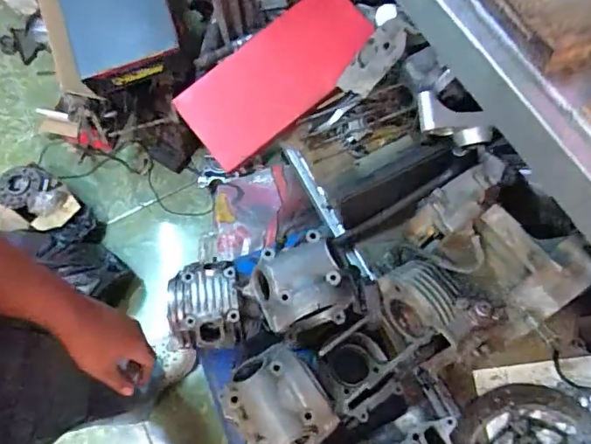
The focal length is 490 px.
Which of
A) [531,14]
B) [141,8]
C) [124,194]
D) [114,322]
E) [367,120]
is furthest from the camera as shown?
[124,194]

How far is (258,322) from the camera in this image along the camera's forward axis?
2.607 ft

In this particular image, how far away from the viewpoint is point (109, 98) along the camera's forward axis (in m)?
1.125

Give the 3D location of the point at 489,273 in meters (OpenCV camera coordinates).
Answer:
(0.233, 0.061, 0.595)

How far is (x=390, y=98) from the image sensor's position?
2.586 ft

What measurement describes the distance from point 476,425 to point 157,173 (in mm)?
1111

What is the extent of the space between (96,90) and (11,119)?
2.077 feet

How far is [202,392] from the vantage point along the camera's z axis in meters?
1.220

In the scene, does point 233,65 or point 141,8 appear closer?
point 233,65

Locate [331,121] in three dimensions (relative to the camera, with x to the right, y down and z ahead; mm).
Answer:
(63, -173, 856)

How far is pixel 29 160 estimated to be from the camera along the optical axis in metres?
1.412

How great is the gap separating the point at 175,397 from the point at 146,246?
425mm

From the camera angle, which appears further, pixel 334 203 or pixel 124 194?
pixel 124 194

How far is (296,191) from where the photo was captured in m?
1.186

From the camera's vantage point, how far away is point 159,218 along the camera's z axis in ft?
4.592

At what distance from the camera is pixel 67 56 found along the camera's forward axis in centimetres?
111.7

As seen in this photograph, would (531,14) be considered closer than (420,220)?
Yes

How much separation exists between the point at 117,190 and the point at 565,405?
1.199m

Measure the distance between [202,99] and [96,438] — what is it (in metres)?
0.843

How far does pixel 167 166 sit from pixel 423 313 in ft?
3.427

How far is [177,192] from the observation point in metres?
1.434

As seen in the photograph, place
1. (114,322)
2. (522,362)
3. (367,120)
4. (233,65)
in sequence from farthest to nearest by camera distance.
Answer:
1. (233,65)
2. (367,120)
3. (522,362)
4. (114,322)

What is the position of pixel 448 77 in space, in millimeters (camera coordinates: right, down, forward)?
(199, -189, 646)
